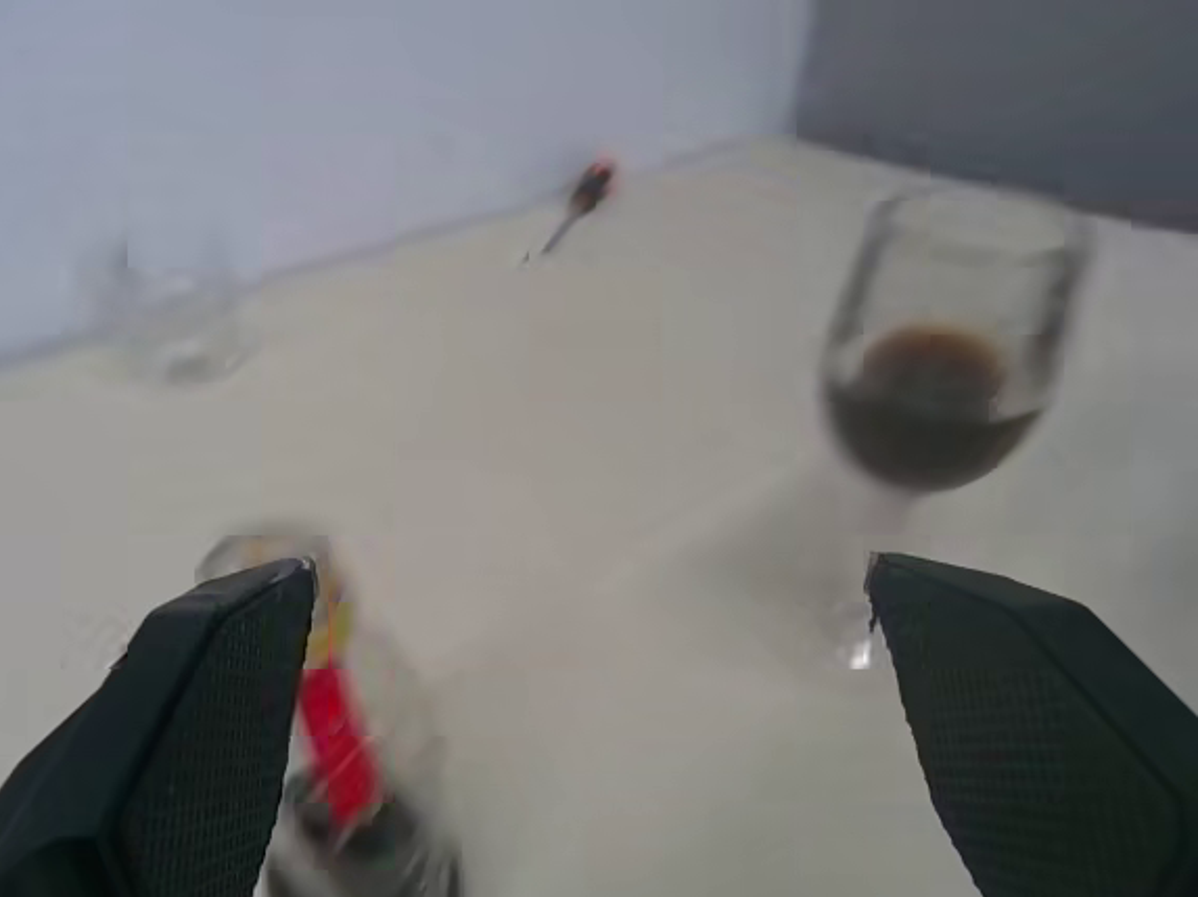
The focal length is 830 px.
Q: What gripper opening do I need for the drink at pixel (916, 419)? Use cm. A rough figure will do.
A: 6
